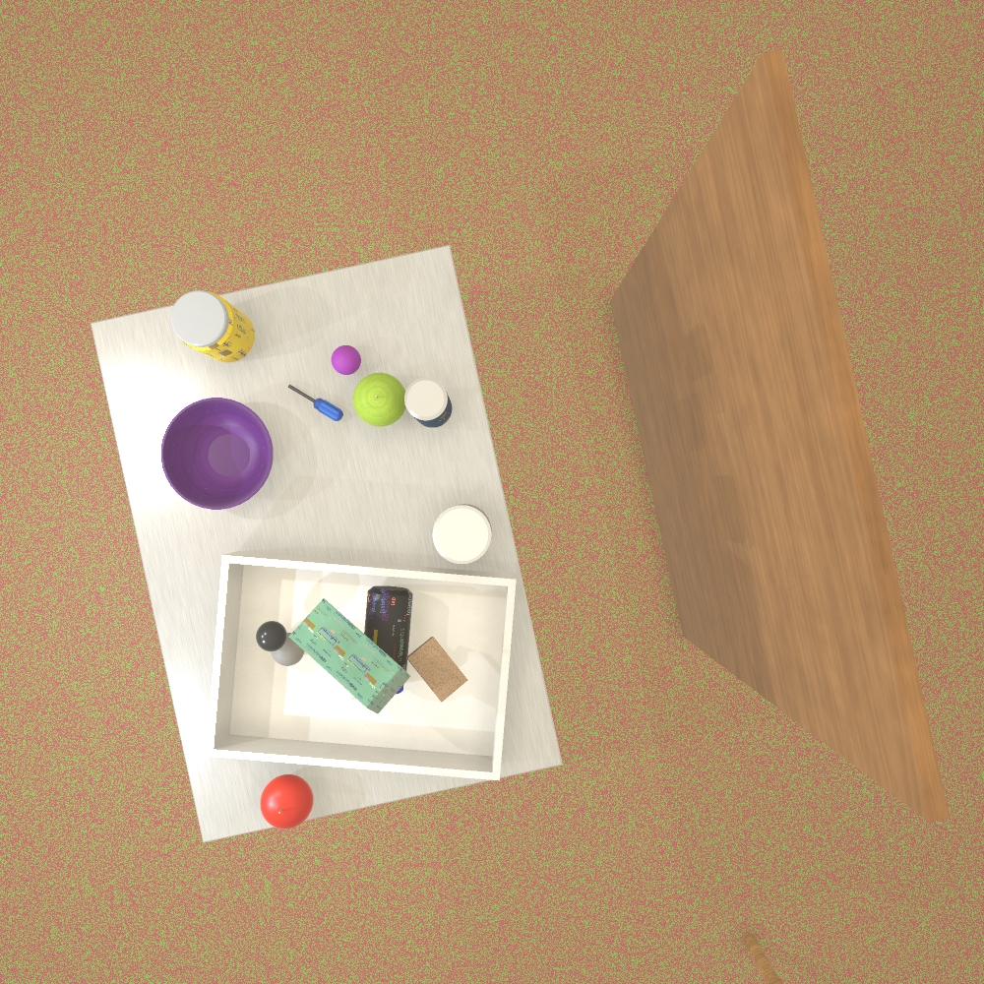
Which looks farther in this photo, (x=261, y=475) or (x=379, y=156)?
(x=379, y=156)

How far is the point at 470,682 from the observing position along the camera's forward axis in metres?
1.243

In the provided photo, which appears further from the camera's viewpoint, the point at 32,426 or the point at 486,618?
the point at 32,426

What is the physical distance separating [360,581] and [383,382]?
27.3 cm

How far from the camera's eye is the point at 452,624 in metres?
1.243

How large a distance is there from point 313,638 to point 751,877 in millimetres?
1349

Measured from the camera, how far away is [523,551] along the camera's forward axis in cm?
198.9

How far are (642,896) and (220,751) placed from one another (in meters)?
1.196

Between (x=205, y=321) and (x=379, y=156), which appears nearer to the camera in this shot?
(x=205, y=321)

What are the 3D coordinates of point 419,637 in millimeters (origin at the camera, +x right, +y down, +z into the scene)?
(-99, 198, 1243)

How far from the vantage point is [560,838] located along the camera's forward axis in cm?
198.8

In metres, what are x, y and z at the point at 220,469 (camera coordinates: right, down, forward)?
(-0.370, -0.030, 1.242)

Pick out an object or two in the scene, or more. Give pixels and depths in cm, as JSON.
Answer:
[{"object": "ball", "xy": [271, 636], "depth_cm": 117.0}, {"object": "box", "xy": [349, 656], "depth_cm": 110.4}]

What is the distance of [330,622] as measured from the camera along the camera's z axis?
44.06 inches

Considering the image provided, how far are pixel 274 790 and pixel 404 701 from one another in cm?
20.4

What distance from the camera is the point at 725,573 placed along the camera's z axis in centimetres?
146.8

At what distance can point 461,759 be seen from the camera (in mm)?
1218

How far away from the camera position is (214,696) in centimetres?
117.1
